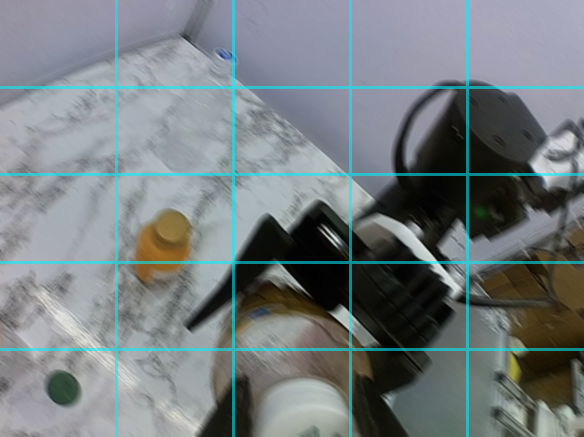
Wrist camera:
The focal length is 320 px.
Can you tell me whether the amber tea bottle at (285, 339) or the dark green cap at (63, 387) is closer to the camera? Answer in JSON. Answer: {"result": "amber tea bottle"}
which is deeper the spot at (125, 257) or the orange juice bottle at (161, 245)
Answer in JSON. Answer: {"result": "spot at (125, 257)"}
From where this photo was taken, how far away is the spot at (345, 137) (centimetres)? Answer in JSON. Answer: {"result_cm": 75.9}
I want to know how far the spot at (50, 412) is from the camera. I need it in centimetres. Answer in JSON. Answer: {"result_cm": 24.5}
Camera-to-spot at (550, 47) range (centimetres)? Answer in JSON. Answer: {"result_cm": 42.7}
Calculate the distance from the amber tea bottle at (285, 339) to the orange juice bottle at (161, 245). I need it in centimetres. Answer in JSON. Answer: {"result_cm": 24.8}
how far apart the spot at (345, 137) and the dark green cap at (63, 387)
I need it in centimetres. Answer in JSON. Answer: {"result_cm": 73.3}
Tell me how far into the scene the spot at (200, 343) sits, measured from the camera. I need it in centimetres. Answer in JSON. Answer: {"result_cm": 38.6}
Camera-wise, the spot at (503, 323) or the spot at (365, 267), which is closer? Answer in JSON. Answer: {"result": "spot at (365, 267)"}
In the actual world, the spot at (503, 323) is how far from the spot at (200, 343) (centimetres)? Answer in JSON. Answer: {"result_cm": 83.4}
